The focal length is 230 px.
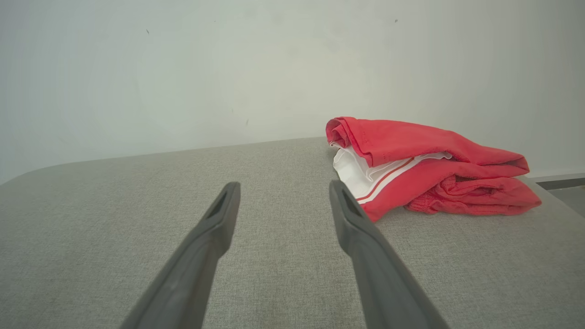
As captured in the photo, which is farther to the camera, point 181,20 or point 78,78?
point 78,78

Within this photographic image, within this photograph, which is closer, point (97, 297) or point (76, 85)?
point (97, 297)

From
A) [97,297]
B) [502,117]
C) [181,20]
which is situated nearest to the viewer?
[97,297]

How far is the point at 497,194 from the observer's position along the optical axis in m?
0.24

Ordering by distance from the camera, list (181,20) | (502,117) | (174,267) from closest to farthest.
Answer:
(174,267), (181,20), (502,117)

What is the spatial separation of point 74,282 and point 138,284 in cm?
7.8

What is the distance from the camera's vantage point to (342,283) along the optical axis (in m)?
0.20

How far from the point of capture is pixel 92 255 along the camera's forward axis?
253 mm

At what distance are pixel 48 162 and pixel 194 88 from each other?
22.24 inches

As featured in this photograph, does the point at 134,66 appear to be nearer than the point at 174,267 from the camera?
No

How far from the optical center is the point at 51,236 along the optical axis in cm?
28.4

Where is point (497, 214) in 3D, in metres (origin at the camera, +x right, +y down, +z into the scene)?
(0.238, 0.038, 0.252)

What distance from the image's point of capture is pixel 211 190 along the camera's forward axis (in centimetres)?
33.3

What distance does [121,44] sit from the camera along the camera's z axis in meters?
0.53

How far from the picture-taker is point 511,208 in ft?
0.82

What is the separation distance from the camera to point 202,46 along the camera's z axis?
0.54m

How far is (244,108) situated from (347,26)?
1.055ft

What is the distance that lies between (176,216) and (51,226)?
187 millimetres

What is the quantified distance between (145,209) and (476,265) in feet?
1.29

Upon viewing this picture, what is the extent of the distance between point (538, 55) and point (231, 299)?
889 millimetres

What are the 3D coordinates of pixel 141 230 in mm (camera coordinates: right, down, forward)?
(-188, 61, 277)

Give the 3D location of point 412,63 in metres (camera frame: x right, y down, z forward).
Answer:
(0.304, -0.298, 0.558)

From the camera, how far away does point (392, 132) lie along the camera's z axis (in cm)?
29.1
